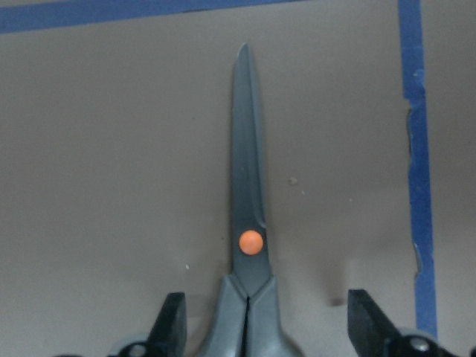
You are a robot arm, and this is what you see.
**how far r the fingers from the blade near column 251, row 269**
roughly 2.4 cm

